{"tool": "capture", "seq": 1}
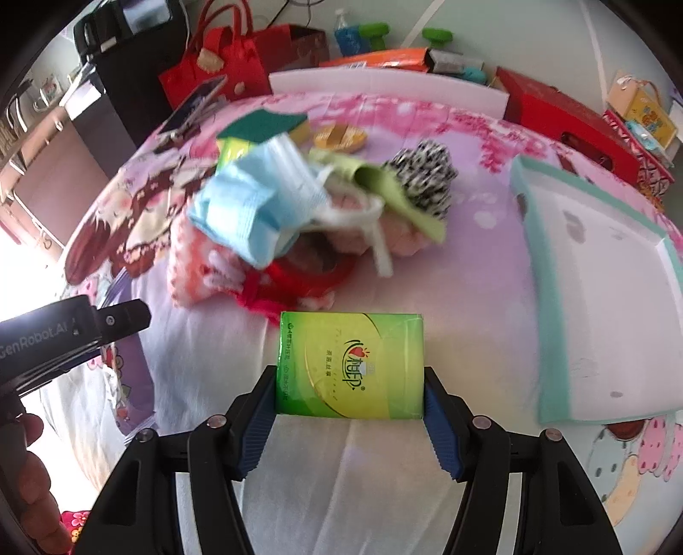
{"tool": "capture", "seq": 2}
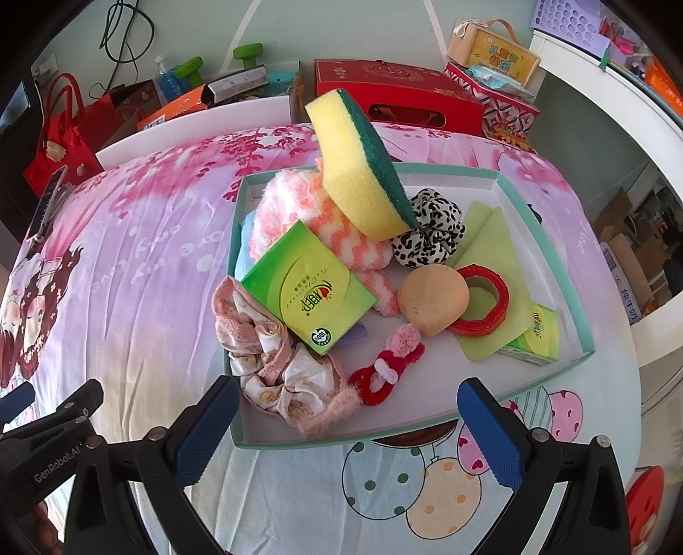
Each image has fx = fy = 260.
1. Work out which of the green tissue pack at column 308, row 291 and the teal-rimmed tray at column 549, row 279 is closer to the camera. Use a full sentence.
In the comparison between the green tissue pack at column 308, row 291 and the teal-rimmed tray at column 549, row 279, the closer to the camera is the green tissue pack.
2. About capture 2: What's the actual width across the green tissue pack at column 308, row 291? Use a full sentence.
The span of the green tissue pack at column 308, row 291 from edge to edge is 62 millimeters.
